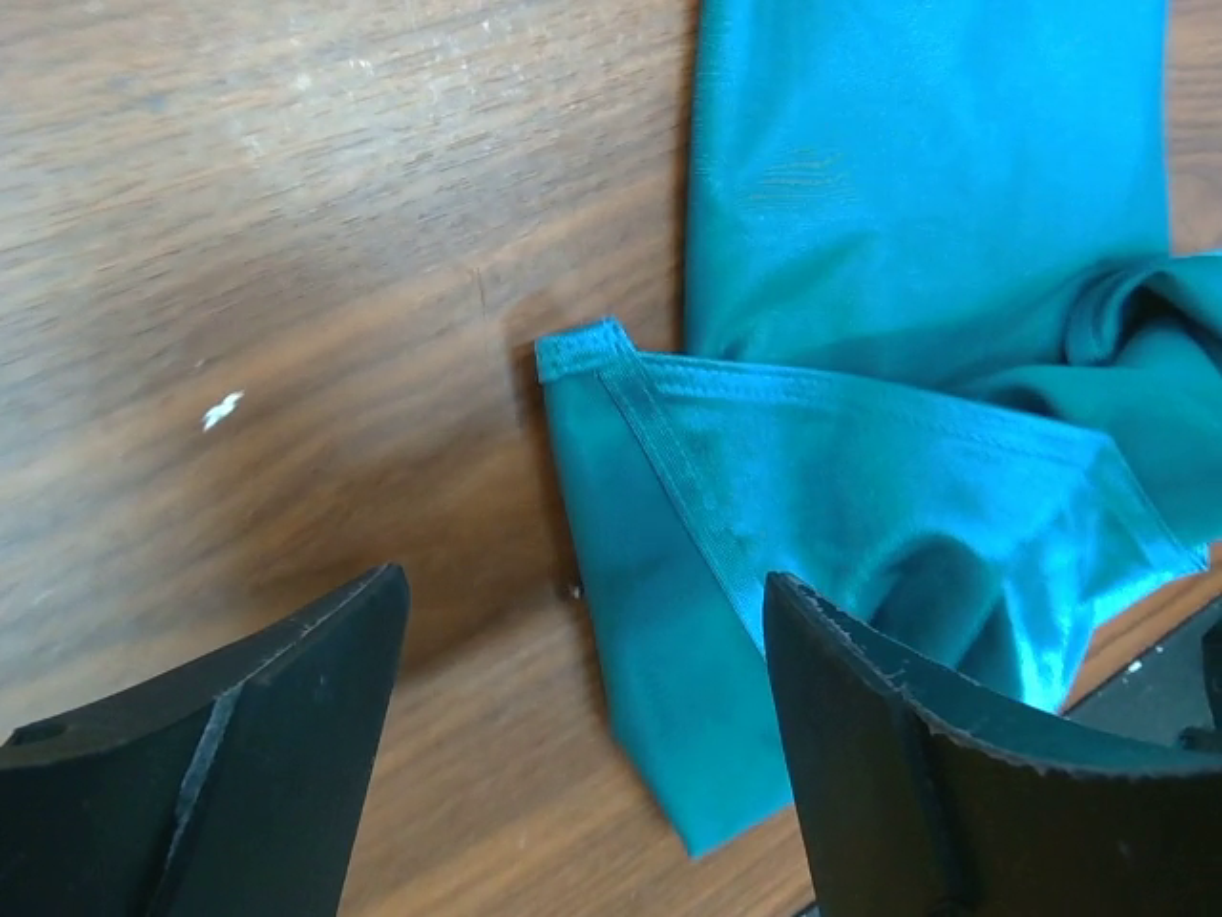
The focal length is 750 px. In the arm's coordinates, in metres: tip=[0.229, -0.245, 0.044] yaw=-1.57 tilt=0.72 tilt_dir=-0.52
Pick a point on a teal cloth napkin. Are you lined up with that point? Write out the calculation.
Teal cloth napkin: pixel (940, 405)
Going straight down, the gripper lands at: (533, 540)
Gap right in the picture ≈ 0.085 m
Gap up in the picture ≈ 0.033 m
Picture right, in the arm's axes = (cos(yaw), sin(yaw)) = (cos(-1.57), sin(-1.57)) = (0.001, -1.000)
Picture up, in the arm's axes = (-sin(yaw), cos(yaw)) = (1.000, 0.001)
Move = gap right * picture right + gap up * picture up = 0.085 * (0.001, -1.000) + 0.033 * (1.000, 0.001) = (0.033, -0.085) m
New position = tip + move = (0.229, -0.245) + (0.033, -0.085) = (0.262, -0.330) m
Length of the move = sqrt(0.033^2 + (-0.085)^2) = 0.091 m
Lined up (within 0.02 m)? 0.091 >= 0.02, so no
